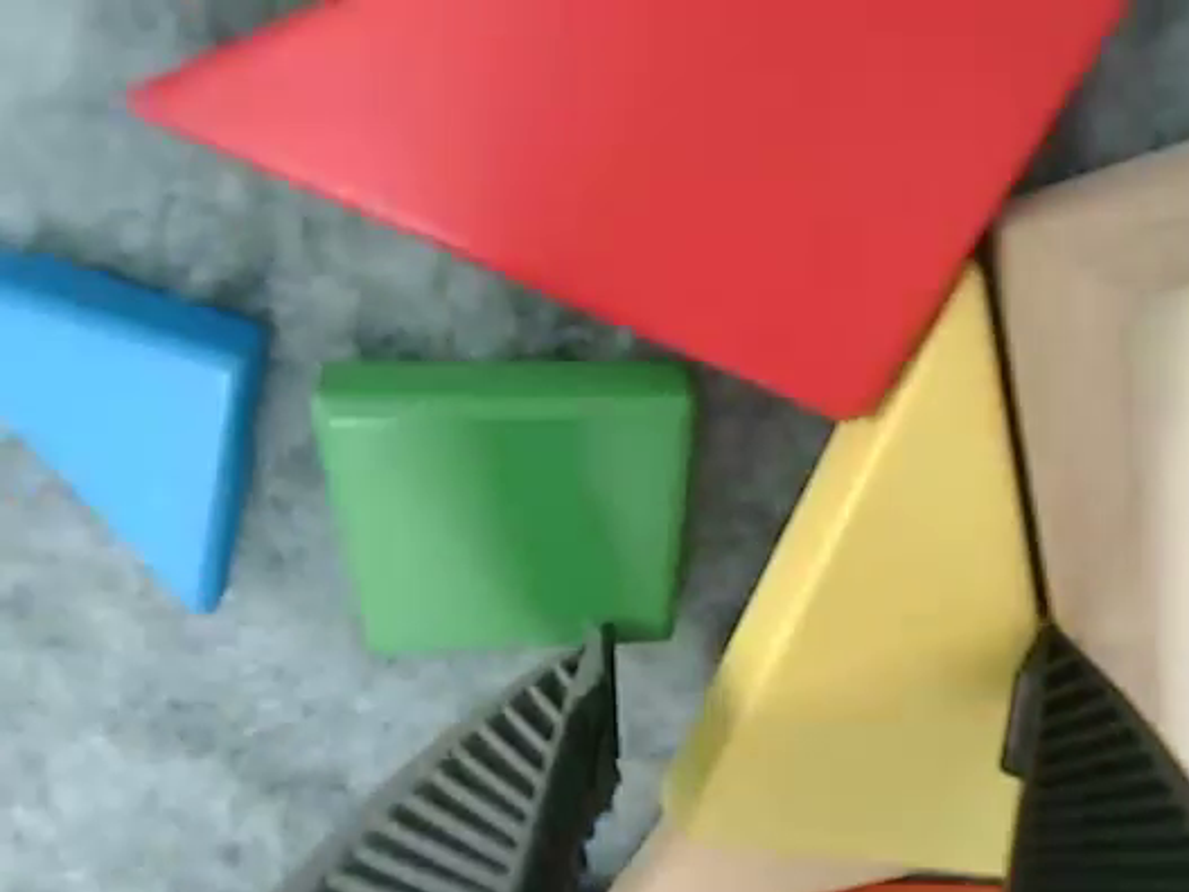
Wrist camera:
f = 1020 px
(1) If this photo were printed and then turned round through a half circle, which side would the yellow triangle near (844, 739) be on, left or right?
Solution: left
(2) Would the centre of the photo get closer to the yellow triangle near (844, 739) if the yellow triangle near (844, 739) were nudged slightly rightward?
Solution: no
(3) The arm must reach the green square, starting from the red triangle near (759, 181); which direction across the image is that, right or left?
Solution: left
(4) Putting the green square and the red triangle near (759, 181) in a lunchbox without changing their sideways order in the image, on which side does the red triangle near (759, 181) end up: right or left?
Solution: right
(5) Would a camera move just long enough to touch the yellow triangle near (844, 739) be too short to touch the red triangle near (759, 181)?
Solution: no
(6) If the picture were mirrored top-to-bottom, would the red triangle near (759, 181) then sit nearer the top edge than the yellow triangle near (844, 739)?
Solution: no
